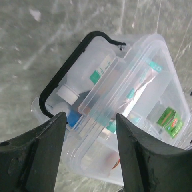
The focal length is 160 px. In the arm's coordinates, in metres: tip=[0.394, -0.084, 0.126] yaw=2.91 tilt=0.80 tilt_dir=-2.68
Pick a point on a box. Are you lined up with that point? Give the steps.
Box: at (137, 92)
Going straight down, the gripper lands at: (93, 113)
Offset right in the image ≈ 0.055 m
Offset up in the image ≈ 0.013 m
Image right, in the arm's axes = (cos(yaw), sin(yaw)) = (cos(2.91), sin(2.91)) = (-0.973, 0.230)
Image up, in the arm's axes = (-sin(yaw), cos(yaw)) = (-0.230, -0.973)
Move = offset right × image right + offset up × image up = 0.055 × (-0.973, 0.230) + 0.013 × (-0.230, -0.973) = (-0.057, 0.000) m
Target = tip + move = (0.394, -0.084) + (-0.057, 0.000) = (0.337, -0.084) m
Distance to move = √((-0.057)² + 0.000²) = 0.057 m
Lined up (within 0.02 m)? 0.057 ≥ 0.02, so no
